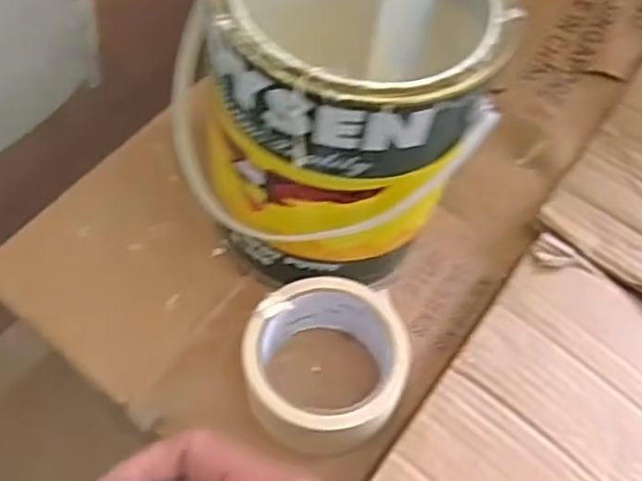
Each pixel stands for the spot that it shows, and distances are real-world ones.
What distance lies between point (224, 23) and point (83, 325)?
0.23 meters

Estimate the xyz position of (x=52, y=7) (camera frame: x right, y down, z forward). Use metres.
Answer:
(-0.237, -0.206, 0.634)

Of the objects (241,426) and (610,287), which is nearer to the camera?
(241,426)

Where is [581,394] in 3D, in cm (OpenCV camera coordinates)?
(16.4, 9.6, 45.5)

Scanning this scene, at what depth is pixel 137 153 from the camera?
1.713 feet

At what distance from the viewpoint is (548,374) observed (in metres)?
0.46

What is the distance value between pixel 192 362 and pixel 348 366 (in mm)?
102

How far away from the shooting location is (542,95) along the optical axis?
0.59 metres

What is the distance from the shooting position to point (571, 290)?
1.604 ft

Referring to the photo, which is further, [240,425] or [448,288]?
[448,288]

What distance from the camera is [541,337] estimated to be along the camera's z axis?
0.47 m

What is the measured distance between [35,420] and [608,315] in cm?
66.3

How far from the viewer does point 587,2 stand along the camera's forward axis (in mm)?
625

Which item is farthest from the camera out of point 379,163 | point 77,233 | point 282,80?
point 77,233

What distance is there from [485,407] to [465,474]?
43mm

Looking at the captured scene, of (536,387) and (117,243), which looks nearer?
(536,387)

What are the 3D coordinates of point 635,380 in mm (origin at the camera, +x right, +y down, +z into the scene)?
(205, 91, 471)

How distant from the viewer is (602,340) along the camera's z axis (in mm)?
479

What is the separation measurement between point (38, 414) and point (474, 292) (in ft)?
1.93

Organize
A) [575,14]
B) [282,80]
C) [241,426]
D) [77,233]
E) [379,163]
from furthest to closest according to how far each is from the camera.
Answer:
[575,14] → [77,233] → [241,426] → [379,163] → [282,80]

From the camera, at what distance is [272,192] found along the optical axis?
0.41m

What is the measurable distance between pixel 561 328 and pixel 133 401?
0.28m

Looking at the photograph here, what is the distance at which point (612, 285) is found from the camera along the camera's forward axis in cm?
49.9
